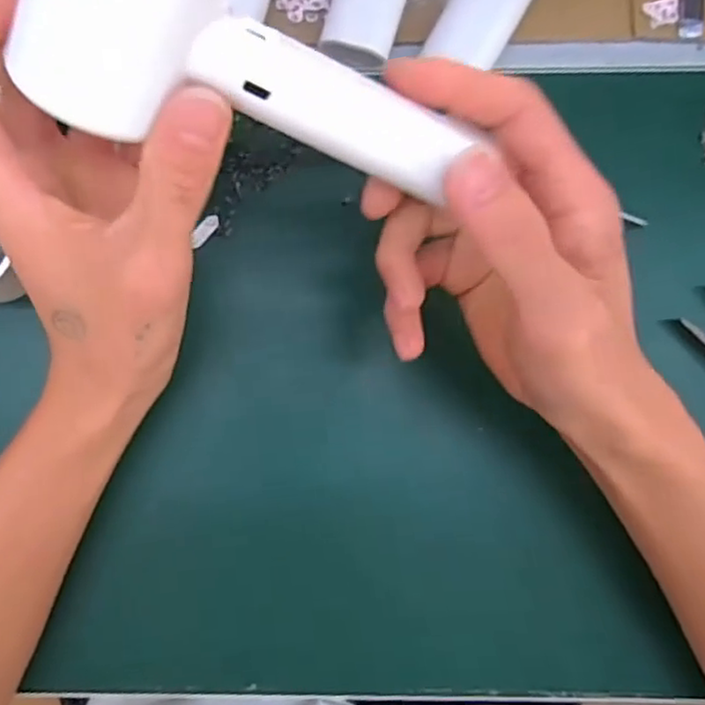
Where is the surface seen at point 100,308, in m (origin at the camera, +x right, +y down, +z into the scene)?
(-0.086, -0.015, 0.209)

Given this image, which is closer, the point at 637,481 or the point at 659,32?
the point at 637,481

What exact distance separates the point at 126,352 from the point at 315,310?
15.8cm

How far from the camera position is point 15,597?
25.3 centimetres

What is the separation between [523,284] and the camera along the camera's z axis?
0.22 m

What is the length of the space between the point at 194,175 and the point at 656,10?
273 mm

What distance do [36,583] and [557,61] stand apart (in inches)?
13.32

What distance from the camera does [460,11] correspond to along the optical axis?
0.31m

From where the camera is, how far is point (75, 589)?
12.72 inches

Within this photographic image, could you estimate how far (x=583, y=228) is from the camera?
22.9cm

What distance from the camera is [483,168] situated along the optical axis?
8.35 inches

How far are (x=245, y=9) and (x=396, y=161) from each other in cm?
14.6

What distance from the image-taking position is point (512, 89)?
0.737 feet

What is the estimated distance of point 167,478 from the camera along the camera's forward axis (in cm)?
35.4

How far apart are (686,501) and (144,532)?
9.67 inches

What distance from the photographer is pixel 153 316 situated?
21.1cm

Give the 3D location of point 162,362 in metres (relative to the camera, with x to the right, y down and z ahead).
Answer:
(-0.071, 0.003, 0.233)

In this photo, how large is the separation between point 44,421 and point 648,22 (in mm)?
340

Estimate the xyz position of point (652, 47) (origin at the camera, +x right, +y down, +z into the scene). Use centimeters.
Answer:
(14.3, -15.3, 34.8)
